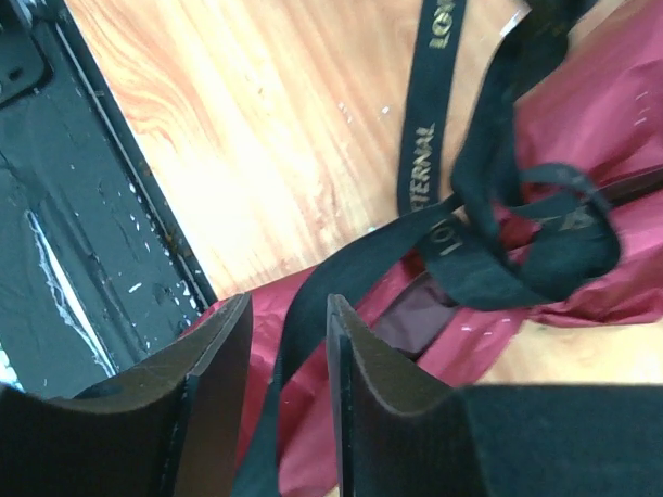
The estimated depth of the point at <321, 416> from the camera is 19 cm.
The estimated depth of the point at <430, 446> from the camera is 4 cm.
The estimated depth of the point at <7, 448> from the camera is 3 cm.
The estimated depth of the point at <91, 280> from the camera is 27 cm.
